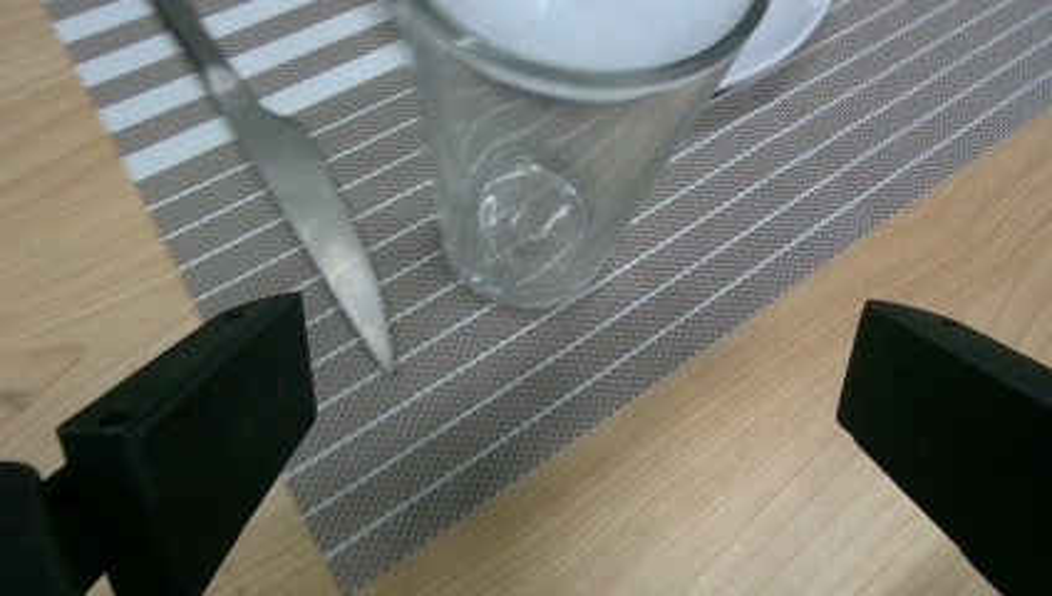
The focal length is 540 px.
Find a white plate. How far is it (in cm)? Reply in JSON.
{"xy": [782, 43], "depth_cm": 20.5}
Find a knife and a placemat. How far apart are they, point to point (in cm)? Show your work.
Knife: at (291, 187), depth ≈ 18.3 cm
Placemat: at (767, 212), depth ≈ 19.9 cm
Offset across the image ≈ 17.0 cm
Depth offset = 19.9 − 18.3 = 1.6 cm
Total distance = √(offset across the image² + depth offset²) = √(17.0² + 1.6²) = 17.1 cm
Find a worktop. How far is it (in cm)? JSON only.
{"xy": [693, 495], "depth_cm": 16.5}
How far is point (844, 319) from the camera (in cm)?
18.8
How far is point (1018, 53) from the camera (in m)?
0.236
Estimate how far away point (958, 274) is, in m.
0.198
